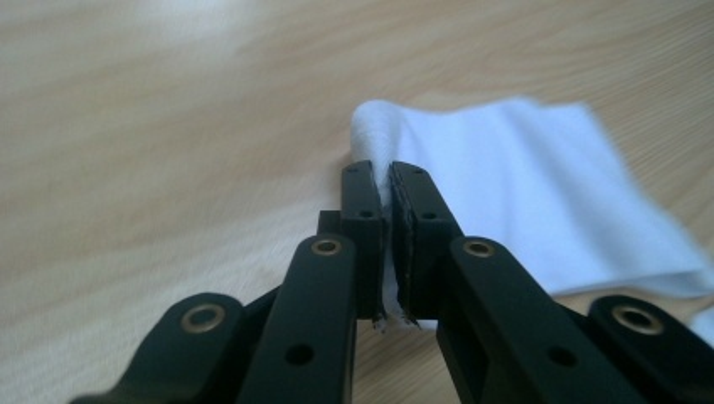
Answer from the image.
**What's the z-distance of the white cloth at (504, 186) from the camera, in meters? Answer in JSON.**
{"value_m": 0.148}

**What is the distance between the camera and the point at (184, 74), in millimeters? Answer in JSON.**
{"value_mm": 146}

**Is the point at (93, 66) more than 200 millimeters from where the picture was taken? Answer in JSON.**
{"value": false}

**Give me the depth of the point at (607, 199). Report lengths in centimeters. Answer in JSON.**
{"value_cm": 15.2}

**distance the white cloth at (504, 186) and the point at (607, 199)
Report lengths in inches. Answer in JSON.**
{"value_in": 1.8}

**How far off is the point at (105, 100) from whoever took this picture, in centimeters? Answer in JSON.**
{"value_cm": 13.6}

